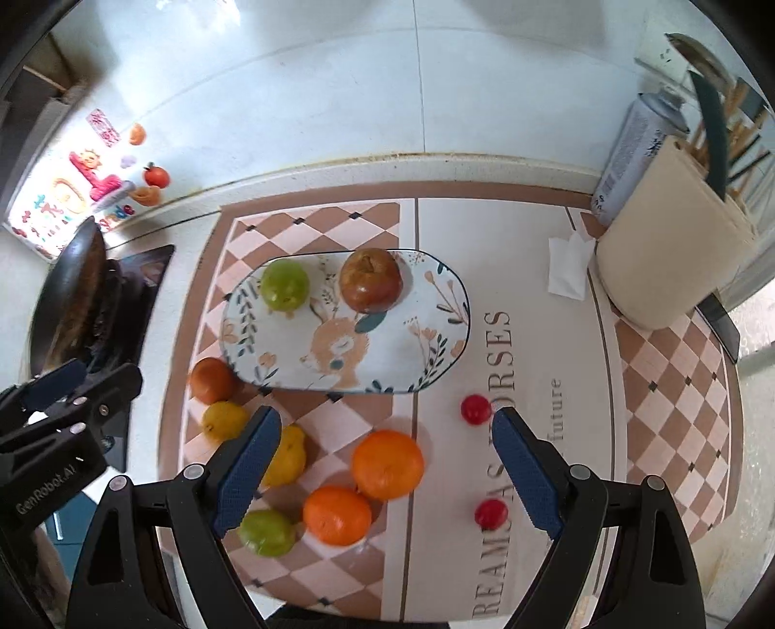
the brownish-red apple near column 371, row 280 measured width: 59 mm.
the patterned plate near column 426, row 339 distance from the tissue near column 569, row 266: 198 mm.
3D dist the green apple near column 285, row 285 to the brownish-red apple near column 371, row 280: 91 mm.
